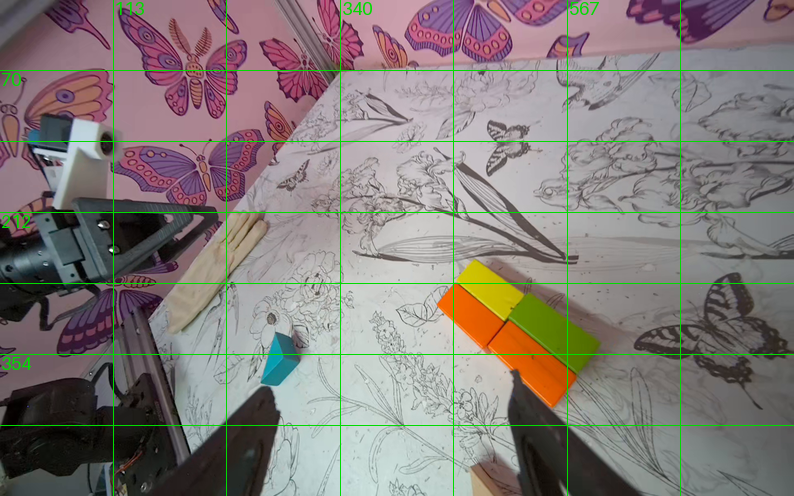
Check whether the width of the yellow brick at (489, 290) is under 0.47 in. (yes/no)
no
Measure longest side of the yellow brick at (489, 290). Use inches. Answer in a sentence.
Measured along its longest side, the yellow brick at (489, 290) is about 2.2 in.
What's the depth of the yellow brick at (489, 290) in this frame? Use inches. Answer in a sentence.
The yellow brick at (489, 290) appears at a camera distance of 10.5 in.
